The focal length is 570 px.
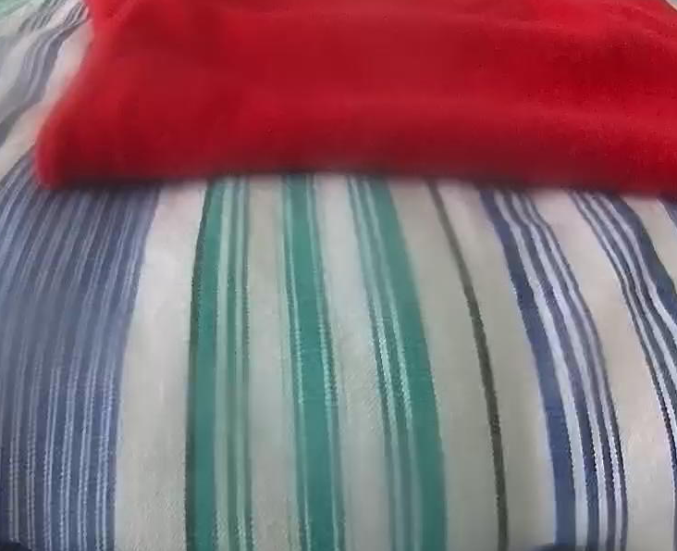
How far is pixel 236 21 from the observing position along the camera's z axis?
0.202 meters

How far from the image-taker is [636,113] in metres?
0.187

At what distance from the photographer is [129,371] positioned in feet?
0.336

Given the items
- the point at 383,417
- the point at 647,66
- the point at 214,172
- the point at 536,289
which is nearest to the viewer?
the point at 383,417

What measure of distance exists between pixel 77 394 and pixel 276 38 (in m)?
0.153

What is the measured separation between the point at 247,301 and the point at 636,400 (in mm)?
84

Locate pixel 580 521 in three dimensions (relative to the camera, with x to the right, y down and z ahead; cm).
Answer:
(4.5, 4.2, 8.9)

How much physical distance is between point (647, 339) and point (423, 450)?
0.207ft

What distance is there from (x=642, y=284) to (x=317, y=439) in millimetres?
91

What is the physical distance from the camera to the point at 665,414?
0.337 feet

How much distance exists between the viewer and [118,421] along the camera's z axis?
0.312ft

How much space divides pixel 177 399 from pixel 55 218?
0.228ft

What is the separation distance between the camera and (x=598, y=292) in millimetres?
125

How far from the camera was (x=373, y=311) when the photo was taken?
0.117 m

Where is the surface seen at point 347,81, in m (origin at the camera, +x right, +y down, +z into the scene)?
(0.004, -0.064, 0.181)

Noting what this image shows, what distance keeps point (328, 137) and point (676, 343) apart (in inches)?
4.10

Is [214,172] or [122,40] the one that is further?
[122,40]

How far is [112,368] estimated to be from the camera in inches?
4.05

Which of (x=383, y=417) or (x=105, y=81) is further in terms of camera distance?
(x=105, y=81)

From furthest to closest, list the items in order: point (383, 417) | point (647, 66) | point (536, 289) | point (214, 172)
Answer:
point (647, 66) > point (214, 172) > point (536, 289) > point (383, 417)

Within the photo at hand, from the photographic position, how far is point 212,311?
0.375ft

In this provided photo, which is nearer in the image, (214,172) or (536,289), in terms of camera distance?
(536,289)

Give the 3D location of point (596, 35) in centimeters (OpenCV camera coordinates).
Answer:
(11.1, -10.7, 21.2)
